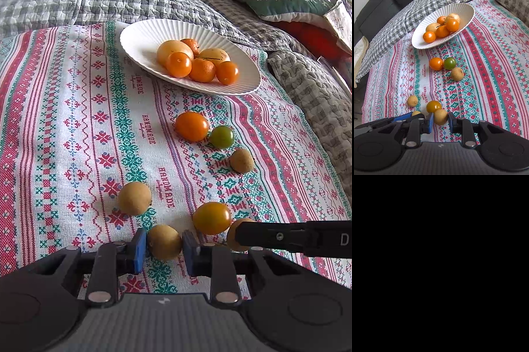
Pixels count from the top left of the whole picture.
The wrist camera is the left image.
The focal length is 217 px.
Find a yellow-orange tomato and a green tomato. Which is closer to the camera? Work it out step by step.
Yellow-orange tomato: at (212, 217), depth ~ 16.9 cm
Green tomato: at (221, 137), depth ~ 22.1 cm
Depths: 16.9 < 22.1
Closer: yellow-orange tomato
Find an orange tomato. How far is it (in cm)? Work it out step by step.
Position in the image: (191, 126)
Edge pixels: (175, 122), (208, 131)
Apparent span = sqrt((208 - 175)**2 + (131 - 122)**2) = 34 px
True span ~ 3.6 cm
Distance = focal length * true span / apparent span = 217 * 3.6 / 34 = 23.0 cm
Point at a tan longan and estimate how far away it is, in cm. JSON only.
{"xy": [164, 248], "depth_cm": 14.6}
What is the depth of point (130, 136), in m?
0.215
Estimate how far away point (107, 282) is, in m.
0.069
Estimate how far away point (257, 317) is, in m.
0.049
